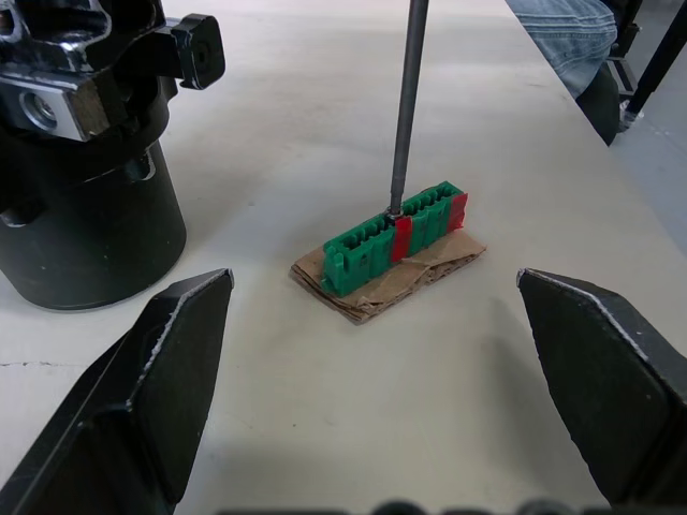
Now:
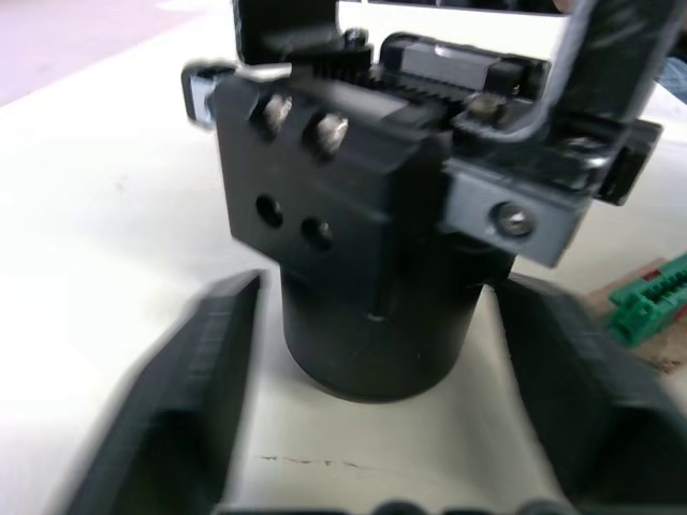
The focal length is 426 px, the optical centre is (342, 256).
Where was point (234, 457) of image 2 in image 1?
out of view
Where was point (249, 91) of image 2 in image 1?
out of view
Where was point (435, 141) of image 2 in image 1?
out of view
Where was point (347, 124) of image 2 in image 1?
out of view
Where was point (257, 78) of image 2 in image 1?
out of view
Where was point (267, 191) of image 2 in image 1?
out of view
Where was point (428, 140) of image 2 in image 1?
out of view
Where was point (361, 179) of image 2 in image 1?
out of view
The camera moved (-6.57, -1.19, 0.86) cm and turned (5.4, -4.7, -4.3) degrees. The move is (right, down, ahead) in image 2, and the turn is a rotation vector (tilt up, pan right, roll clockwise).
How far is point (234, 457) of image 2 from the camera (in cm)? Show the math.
In image 1: out of view, so can't triangulate
Depth by eye ≈ 7.3 cm
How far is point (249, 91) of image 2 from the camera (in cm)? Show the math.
In image 1: out of view, so can't triangulate
Depth by eye ≈ 6.1 cm
